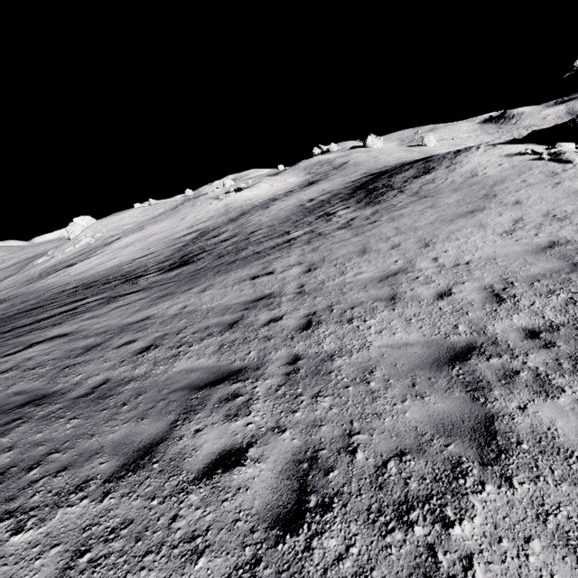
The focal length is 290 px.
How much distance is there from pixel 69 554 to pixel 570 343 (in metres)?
6.89

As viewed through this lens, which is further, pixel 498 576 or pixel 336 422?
pixel 336 422

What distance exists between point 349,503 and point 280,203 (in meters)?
30.5

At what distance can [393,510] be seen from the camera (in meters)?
2.61

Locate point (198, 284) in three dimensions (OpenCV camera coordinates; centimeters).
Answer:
(-386, -21, 1230)

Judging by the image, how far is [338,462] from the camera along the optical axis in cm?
318

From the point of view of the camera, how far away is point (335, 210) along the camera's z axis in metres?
19.2

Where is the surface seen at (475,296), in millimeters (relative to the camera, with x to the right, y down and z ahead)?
(4144, 171, 6422)

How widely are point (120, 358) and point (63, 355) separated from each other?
240cm

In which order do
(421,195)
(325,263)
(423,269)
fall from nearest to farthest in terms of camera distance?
(423,269)
(325,263)
(421,195)

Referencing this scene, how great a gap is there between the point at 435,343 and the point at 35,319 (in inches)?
651

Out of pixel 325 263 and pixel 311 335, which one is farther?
pixel 325 263

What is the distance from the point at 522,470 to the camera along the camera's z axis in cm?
277

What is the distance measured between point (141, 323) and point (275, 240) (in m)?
9.40

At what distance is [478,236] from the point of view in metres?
9.53

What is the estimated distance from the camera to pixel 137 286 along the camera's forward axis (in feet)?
51.0

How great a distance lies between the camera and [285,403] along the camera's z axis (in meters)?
4.32

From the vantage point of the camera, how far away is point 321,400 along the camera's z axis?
13.9 feet

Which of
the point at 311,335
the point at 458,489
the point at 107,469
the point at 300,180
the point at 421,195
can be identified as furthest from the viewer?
the point at 300,180

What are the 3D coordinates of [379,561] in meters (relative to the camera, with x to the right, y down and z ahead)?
(0.71, 2.14, 2.27)

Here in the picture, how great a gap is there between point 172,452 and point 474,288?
6.91 m

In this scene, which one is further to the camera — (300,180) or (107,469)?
(300,180)

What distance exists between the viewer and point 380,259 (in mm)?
9781
